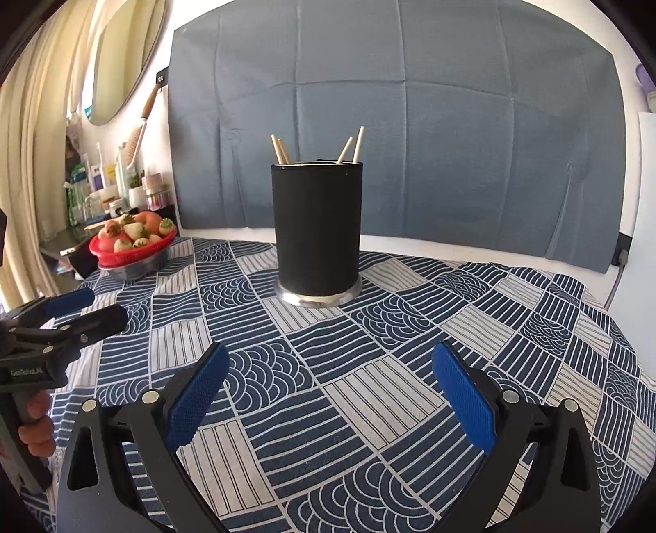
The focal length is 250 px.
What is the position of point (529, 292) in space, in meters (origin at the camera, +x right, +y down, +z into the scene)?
(0.320, 0.031, 0.303)

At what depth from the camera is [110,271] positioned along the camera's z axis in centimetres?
30.8

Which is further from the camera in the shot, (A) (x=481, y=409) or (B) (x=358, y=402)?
(B) (x=358, y=402)

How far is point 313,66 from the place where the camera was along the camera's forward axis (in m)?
0.358

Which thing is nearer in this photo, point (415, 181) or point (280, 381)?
point (280, 381)

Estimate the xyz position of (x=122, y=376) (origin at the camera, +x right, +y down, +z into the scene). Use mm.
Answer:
(-205, 104, 174)

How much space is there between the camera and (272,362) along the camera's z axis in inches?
8.52

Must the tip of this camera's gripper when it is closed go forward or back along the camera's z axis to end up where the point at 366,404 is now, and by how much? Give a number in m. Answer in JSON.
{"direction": "forward", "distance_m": 0.046}

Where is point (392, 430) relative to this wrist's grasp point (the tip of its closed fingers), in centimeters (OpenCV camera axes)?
(4.6, 7.8, 2.3)

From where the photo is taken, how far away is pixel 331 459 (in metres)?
0.134

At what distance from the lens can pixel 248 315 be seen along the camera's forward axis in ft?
0.913

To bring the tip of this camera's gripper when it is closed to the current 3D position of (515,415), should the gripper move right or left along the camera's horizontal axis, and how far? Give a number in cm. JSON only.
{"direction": "right", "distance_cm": 5.7}

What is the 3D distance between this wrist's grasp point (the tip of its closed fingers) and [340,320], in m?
0.145

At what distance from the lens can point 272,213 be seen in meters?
0.526

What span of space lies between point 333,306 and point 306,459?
0.183 metres

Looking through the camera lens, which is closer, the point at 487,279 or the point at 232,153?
the point at 487,279

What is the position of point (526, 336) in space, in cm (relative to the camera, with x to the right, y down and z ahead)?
(23.6, 7.6, 22.2)

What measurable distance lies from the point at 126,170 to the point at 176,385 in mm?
800

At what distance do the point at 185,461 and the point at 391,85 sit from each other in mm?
557

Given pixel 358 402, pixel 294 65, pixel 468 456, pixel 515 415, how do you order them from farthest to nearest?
pixel 294 65, pixel 358 402, pixel 468 456, pixel 515 415

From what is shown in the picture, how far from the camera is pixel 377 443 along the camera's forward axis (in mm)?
144

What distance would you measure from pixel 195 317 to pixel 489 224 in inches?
20.15

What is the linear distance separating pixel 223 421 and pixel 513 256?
0.541 m

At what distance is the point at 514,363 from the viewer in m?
0.192

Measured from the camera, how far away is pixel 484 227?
0.414m

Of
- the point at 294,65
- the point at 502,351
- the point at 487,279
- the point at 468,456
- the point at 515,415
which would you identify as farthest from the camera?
the point at 294,65

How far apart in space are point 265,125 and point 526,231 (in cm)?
56.8
